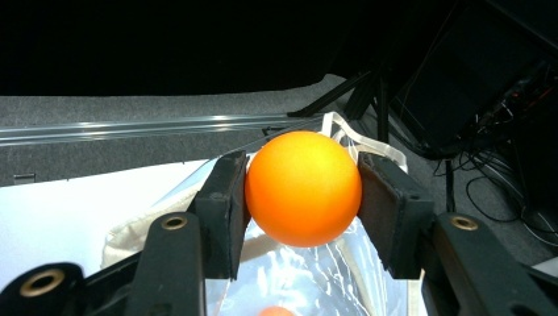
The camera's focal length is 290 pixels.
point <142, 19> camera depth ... 972 millimeters
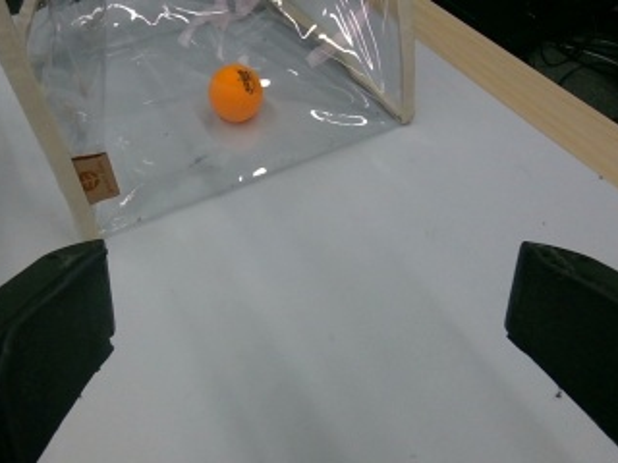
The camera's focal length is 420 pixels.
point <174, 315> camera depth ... 223 millimeters
